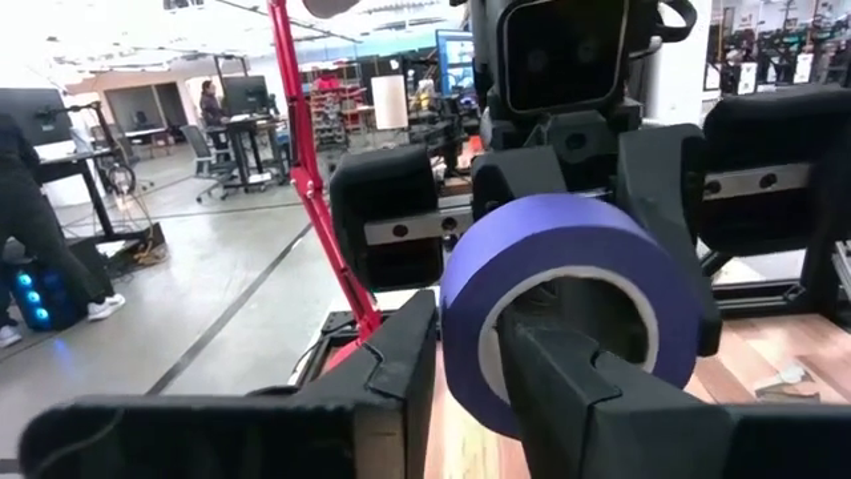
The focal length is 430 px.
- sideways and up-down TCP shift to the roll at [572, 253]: 0.8 inches right, then 0.8 inches up
